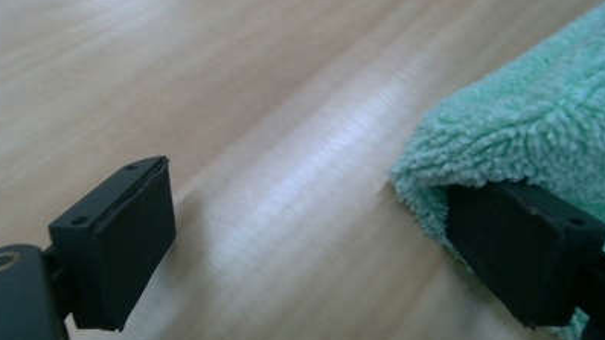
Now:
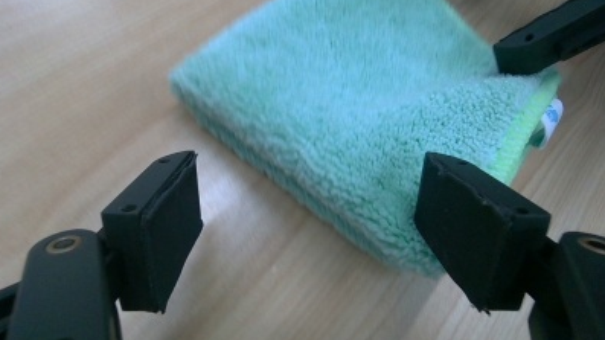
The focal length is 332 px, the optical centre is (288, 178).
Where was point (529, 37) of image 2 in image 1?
moved
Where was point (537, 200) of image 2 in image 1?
out of view
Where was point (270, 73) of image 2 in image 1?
moved
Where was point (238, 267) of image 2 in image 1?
[352, 319]
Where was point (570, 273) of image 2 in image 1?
on the gripper
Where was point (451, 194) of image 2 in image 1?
on the gripper
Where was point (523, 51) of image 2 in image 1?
moved
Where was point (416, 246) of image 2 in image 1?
moved
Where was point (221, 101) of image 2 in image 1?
moved
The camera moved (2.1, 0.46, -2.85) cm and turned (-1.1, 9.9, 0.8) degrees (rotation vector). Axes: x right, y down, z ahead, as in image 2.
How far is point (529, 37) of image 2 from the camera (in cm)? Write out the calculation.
In image 1: it moved, so can't triangulate
Depth by eye ≈ 12.9 cm
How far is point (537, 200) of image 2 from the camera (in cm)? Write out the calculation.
In image 1: out of view, so can't triangulate
Depth by eye ≈ 15.5 cm
